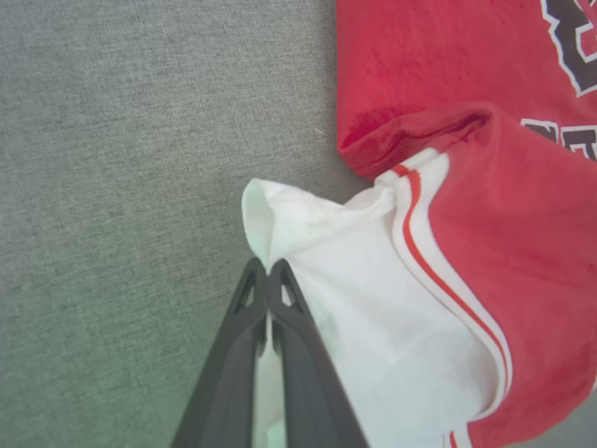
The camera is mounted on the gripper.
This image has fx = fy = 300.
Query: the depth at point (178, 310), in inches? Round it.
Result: 5
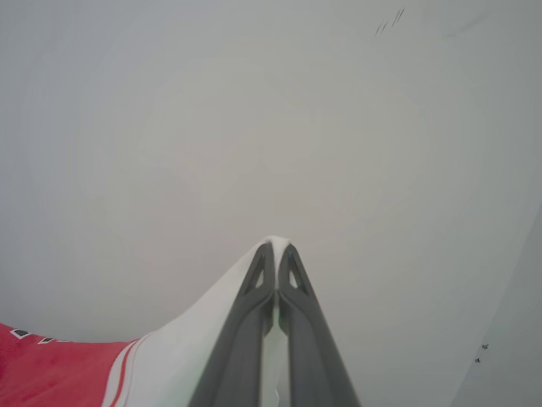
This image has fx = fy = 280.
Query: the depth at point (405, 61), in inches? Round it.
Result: 13
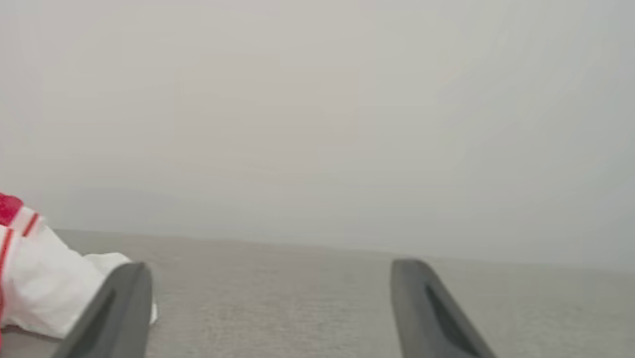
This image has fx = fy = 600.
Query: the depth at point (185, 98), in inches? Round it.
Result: 26
